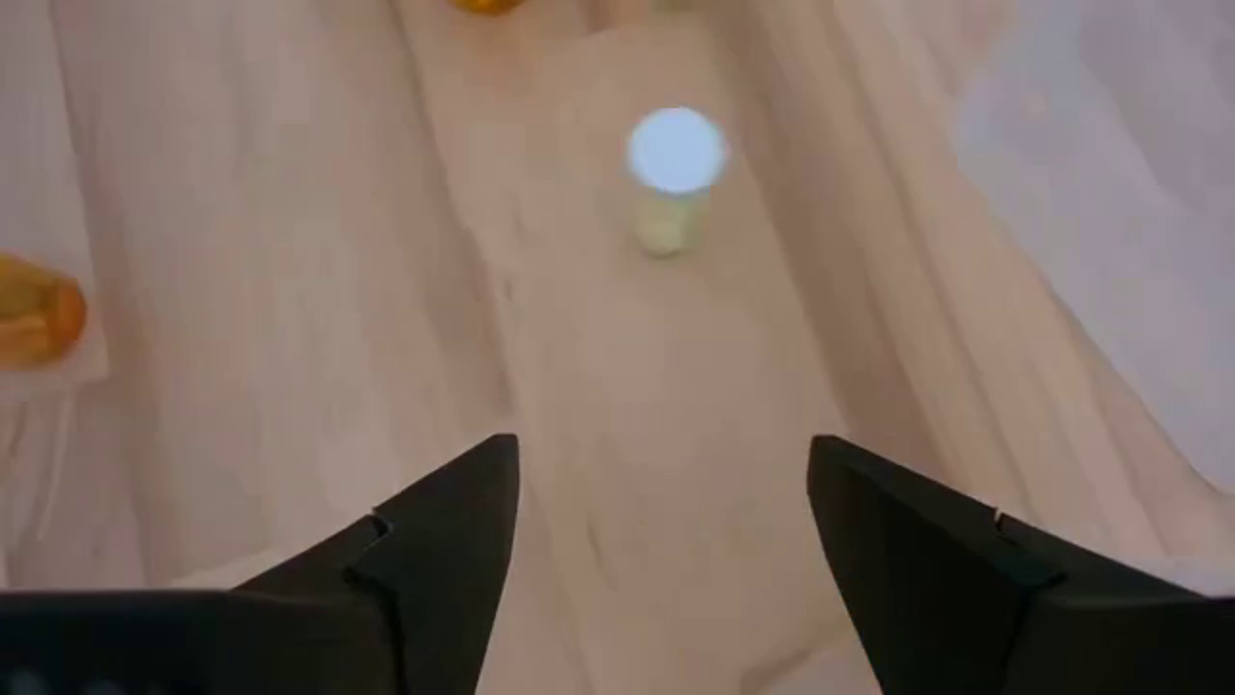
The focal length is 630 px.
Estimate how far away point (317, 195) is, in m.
0.239
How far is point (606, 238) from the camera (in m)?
0.234
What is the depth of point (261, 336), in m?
0.228
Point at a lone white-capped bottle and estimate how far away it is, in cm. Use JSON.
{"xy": [674, 178], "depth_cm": 17.3}
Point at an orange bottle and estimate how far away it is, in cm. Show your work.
Location: (35, 315)
Opposite edges: (43, 267), (43, 363)
Size in the image = 363 − 267 = 96 px
Real size ≈ 3.5 cm
Distance from the camera = focal length × real size / size in the image = 630 × 3.5 / 96 = 23.0 cm
